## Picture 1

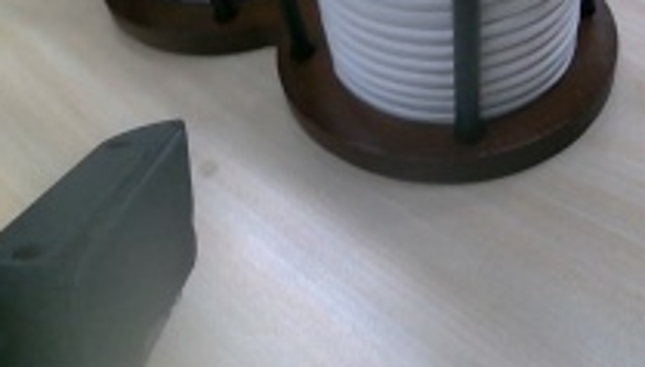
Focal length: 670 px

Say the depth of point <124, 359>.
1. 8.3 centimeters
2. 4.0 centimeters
1
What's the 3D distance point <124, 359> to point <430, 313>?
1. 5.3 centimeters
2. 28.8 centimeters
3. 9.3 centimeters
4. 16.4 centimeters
3
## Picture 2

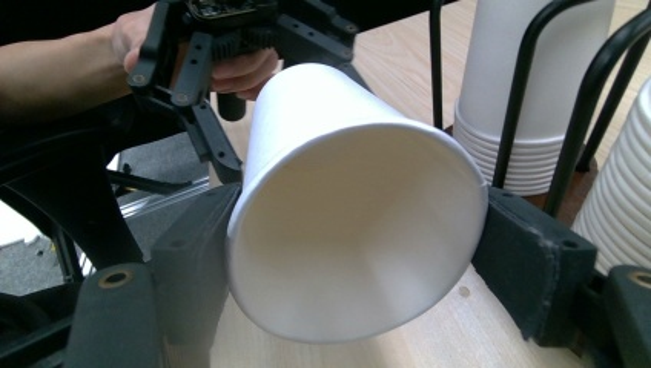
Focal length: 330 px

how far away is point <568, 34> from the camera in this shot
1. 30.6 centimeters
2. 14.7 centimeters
2
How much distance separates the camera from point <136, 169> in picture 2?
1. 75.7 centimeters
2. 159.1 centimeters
2
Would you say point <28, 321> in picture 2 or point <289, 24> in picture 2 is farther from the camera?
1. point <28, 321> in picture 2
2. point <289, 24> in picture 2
1
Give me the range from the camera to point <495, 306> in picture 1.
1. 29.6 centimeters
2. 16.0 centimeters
2
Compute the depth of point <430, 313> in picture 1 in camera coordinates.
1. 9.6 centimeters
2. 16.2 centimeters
2
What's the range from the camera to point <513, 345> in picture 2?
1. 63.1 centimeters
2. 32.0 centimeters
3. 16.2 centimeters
3
